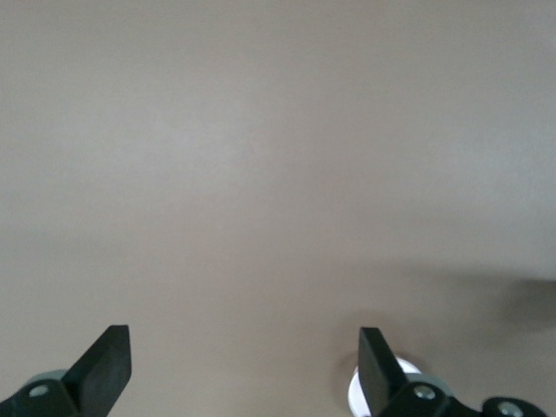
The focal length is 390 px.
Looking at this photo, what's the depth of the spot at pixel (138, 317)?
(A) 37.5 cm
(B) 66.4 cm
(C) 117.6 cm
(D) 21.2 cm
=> (B) 66.4 cm
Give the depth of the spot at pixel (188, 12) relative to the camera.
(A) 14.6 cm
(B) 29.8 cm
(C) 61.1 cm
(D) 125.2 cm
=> (C) 61.1 cm
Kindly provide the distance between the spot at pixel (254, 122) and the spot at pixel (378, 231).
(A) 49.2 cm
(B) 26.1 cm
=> (B) 26.1 cm
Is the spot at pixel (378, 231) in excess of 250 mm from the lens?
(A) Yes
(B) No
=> (A) Yes
